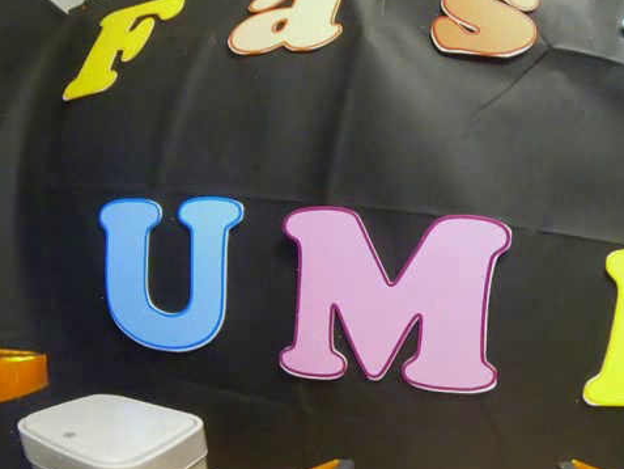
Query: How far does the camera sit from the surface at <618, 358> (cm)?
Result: About 54.9 cm.
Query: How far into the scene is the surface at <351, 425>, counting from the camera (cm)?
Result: About 68.6 cm.
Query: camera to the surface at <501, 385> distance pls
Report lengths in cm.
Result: About 61.2 cm.
